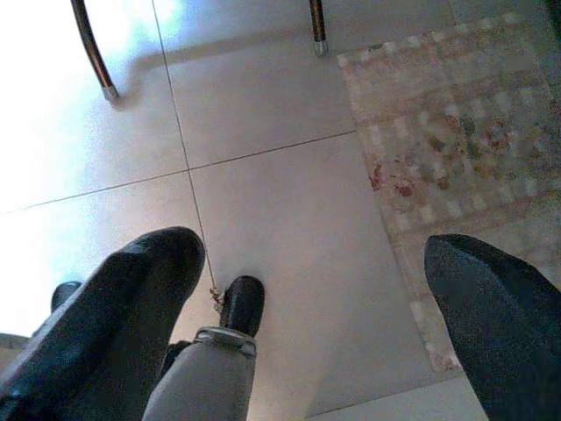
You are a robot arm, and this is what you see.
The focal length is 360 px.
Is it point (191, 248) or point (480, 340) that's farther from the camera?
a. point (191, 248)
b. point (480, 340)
a.
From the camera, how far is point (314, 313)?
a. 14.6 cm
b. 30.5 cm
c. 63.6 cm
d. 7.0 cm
c.
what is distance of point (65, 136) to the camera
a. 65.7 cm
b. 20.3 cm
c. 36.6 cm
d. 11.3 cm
a.
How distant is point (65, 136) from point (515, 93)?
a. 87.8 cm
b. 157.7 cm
a.
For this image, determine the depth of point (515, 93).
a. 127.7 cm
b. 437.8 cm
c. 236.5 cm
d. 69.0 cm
d.
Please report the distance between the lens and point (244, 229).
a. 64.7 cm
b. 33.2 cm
a.
